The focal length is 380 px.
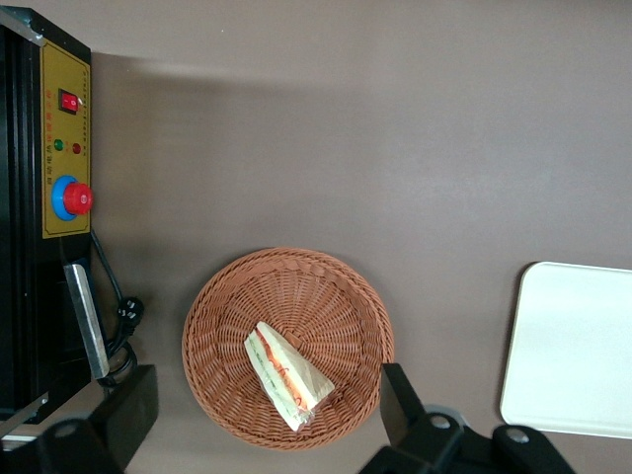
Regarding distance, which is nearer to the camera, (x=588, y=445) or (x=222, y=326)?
(x=222, y=326)

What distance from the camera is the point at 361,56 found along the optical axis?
539 millimetres

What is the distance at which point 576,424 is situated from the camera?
59.8cm

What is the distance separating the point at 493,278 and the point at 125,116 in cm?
58.9

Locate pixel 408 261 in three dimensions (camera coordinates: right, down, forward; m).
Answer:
(0.134, 0.028, 0.571)

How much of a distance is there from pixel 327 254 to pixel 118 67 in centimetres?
39.8

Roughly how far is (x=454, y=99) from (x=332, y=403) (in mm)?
479

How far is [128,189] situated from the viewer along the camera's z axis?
556 millimetres

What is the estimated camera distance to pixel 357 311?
0.56m

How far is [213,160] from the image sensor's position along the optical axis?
0.55 metres

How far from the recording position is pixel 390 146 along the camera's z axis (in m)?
0.55

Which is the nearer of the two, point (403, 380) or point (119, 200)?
point (403, 380)

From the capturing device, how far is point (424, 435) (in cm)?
9.9

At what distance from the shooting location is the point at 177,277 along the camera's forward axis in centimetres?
57.1

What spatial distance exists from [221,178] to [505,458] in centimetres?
52.1

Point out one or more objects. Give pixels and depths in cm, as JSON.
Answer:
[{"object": "sandwich", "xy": [287, 375], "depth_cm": 49.1}, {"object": "cream tray", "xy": [573, 347], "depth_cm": 58.4}, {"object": "round reddish-brown wicker basket", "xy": [223, 296], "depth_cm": 54.7}, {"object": "yellow control box", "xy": [65, 147], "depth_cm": 48.5}]

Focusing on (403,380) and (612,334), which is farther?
(612,334)

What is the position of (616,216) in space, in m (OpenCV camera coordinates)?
(0.442, -0.038, 0.565)
